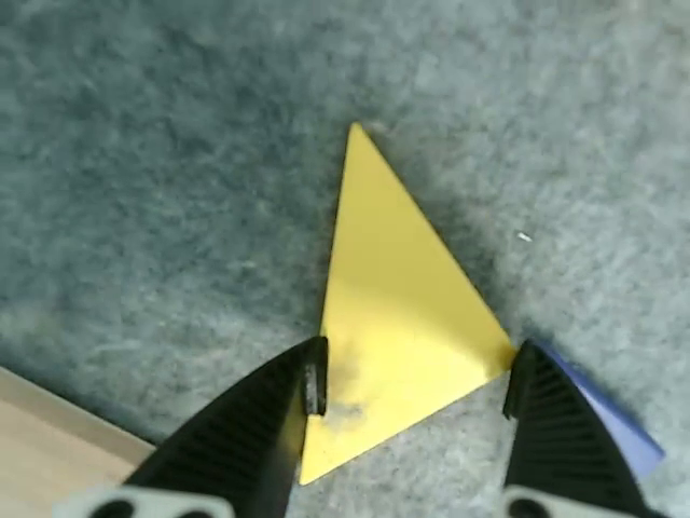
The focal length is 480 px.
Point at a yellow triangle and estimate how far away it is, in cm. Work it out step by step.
Location: (415, 339)
Endpoints: (324, 303), (500, 327)
Size in the image = √((500 - 324)² + (327 - 303)²) = 178 px
Physical size ≈ 4.2 cm
Depth = focal length · physical size / size in the image = 480 · 4.2 / 178 = 11.3 cm
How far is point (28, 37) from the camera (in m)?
0.11
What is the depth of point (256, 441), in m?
0.09
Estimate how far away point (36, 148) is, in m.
0.11
